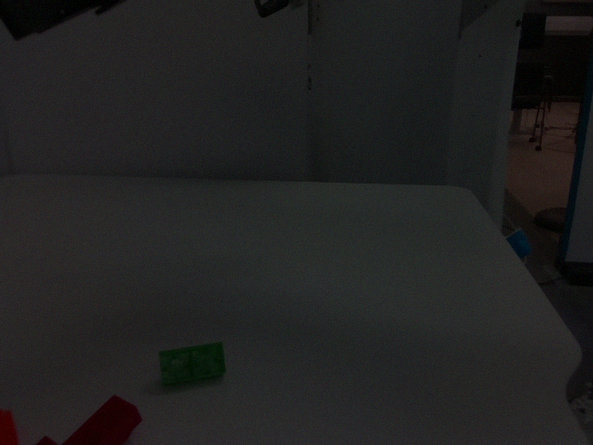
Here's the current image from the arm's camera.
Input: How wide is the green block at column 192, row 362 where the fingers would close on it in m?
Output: 0.017 m
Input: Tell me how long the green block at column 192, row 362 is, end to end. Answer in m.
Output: 0.031 m
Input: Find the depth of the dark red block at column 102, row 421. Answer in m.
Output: 0.236 m
